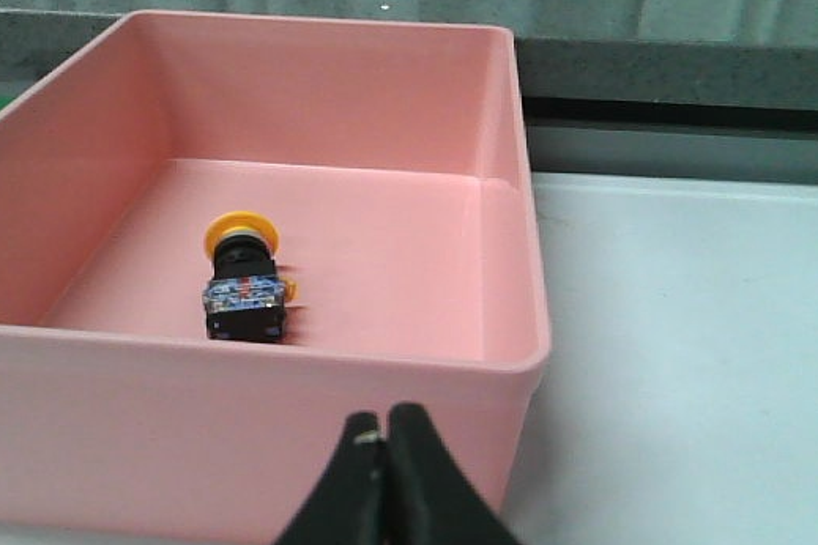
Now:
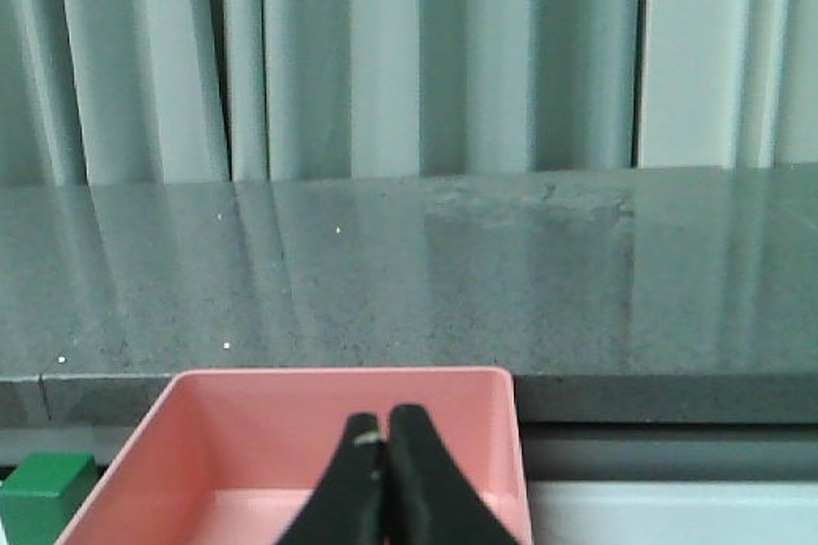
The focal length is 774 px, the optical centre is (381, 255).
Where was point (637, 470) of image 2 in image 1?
[633, 159]
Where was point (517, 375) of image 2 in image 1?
[519, 38]
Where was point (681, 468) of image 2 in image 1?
[680, 159]
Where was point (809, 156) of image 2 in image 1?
out of view
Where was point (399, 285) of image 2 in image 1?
out of view
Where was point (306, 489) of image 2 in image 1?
[276, 158]
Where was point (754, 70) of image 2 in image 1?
out of view
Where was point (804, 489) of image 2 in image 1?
[807, 186]
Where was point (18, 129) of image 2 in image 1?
out of view
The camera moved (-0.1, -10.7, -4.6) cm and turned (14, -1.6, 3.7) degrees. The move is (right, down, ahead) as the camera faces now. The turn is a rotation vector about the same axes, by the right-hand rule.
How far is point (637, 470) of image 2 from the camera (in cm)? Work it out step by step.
In image 1: (633, 159)
Lens distortion: small
Without the rotation = (633, 159) rotated by (-14, 1.6, -3.7) degrees = (656, 332)
Shift in y = 332 - 470 = -138 px
Pixels from centre = 332 - 255 = 77 px
Depth = (focal length * move down - pixels from centre * move ahead) / shift = (774 * (-10.7) - 77 * (-4.6)) / (-138) = (-8281.8 - (-354.2)) / (-138) = -7927.6 / (-138) = 57.4 cm
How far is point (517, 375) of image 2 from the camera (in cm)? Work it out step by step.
In image 1: (519, 38)
Lens distortion: small
Without the rotation = (519, 38) rotated by (-14, 1.6, -3.7) degrees = (528, 223)
Shift in y = 223 - 375 = -152 px
Pixels from centre = 223 - 255 = -32 px
Depth = (focal length * move down - pixels from centre * move ahead) / shift = (774 * (-10.7) - (-32) * (-4.6)) / (-152) = (-8281.8 - 147.2) / (-152) = -8429 / (-152) = 55.5 cm
